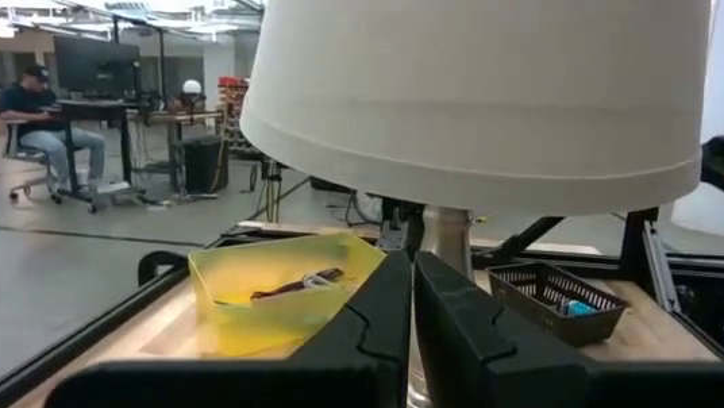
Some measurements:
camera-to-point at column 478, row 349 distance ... 0.061 m
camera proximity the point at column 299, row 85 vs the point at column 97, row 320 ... the point at column 299, row 85
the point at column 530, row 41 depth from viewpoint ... 0.165 m
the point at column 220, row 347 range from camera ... 0.511 m
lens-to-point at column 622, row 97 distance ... 0.173 m
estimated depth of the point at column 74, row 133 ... 3.841 m
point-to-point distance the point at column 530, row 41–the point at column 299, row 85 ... 0.100 m
